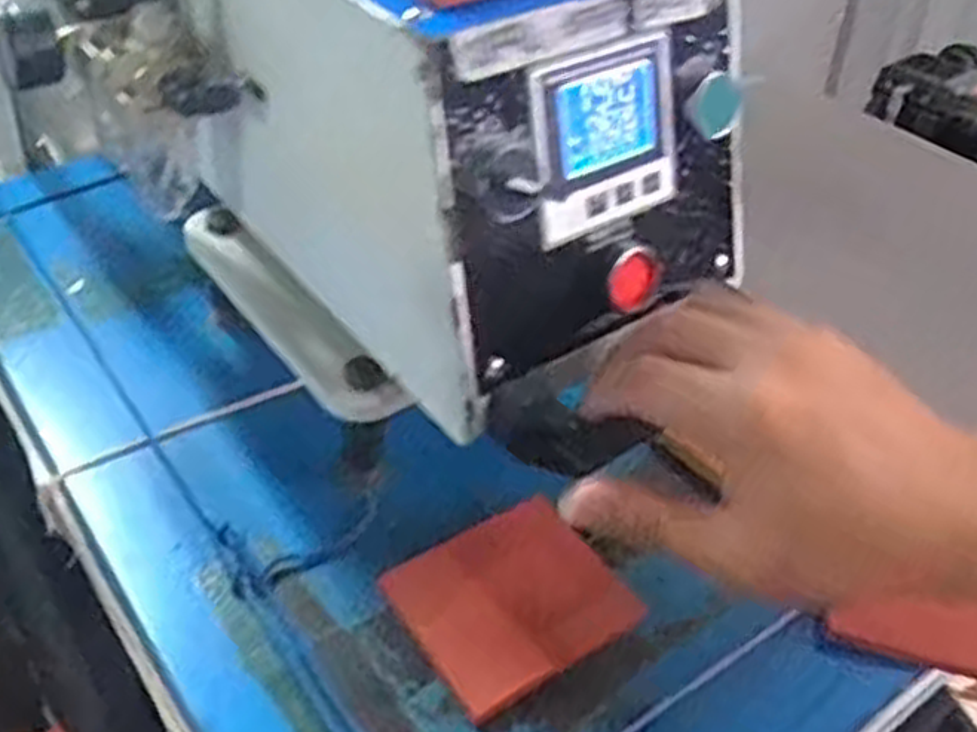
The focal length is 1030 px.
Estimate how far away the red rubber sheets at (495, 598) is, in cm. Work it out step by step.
Opposite edges: (423, 657), (595, 549)
Real span ≈ 8.8 cm
Span in the image = √((595 - 423)² + (657 - 549)²) = 203 px
Depth = focal length · real span / span in the image = 1030 · 8.8 / 203 = 44.7 cm
